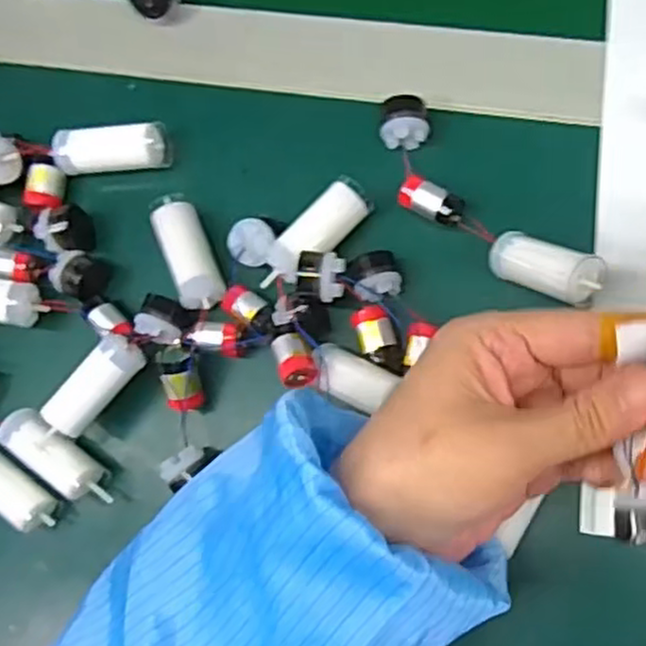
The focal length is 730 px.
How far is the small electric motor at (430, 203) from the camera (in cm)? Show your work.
Edge pixels: (400, 185), (462, 219)
True size ≈ 3.2 cm
Apparent size = √((462 - 400)² + (219 - 185)²) = 71 px
Depth = focal length · true size / apparent size = 730 · 3.2 / 71 = 32.9 cm
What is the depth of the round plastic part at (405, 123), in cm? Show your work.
Edge pixels: (405, 94), (405, 152)
True size ≈ 2.7 cm
Apparent size = 152 - 94 = 58 px
Depth = focal length · true size / apparent size = 730 · 2.7 / 58 = 34.0 cm
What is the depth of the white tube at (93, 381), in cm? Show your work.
Edge pixels: (133, 341), (53, 429)
True size ≈ 5.4 cm
Apparent size = √((133 - 53)² + (429 - 341)²) = 119 px
Depth = focal length · true size / apparent size = 730 · 5.4 / 119 = 33.1 cm
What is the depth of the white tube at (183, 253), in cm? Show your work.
Edge pixels: (165, 197), (210, 309)
True size ≈ 5.7 cm
Apparent size = √((210 - 165)² + (309 - 197)²) = 121 px
Depth = focal length · true size / apparent size = 730 · 5.7 / 121 = 34.4 cm
